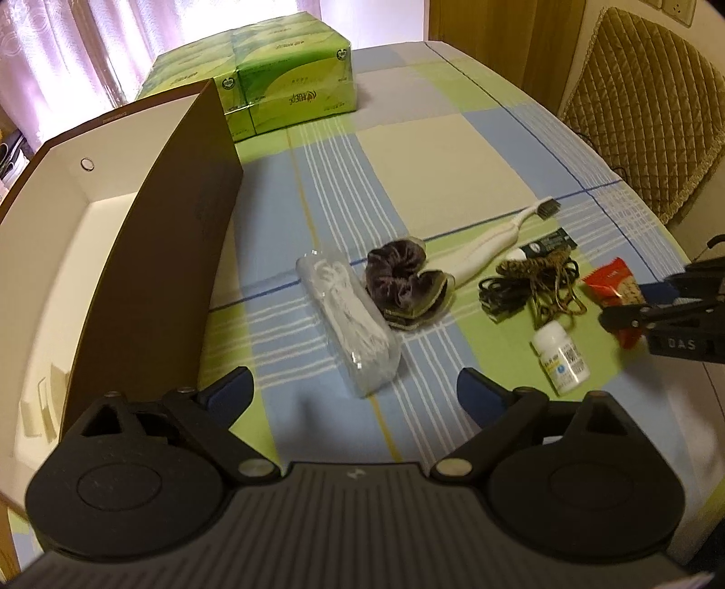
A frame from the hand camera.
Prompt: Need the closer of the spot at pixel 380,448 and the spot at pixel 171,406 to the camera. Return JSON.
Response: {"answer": "spot at pixel 171,406"}

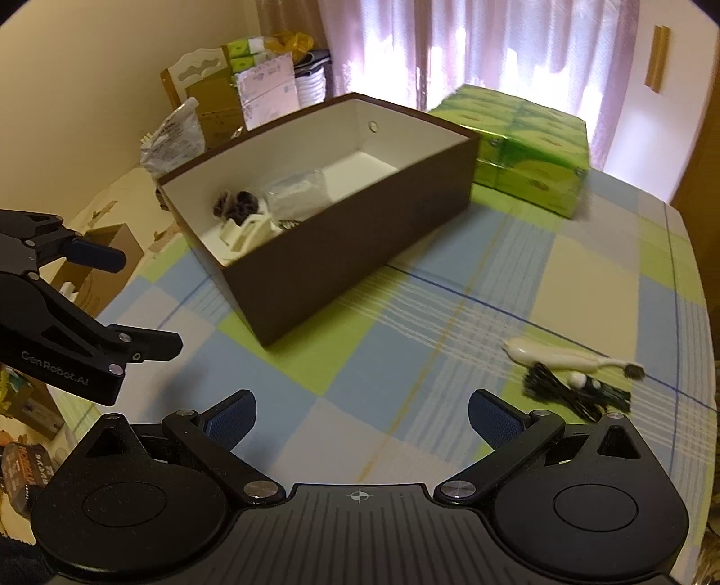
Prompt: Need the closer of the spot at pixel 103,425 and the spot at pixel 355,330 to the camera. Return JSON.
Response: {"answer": "spot at pixel 103,425"}

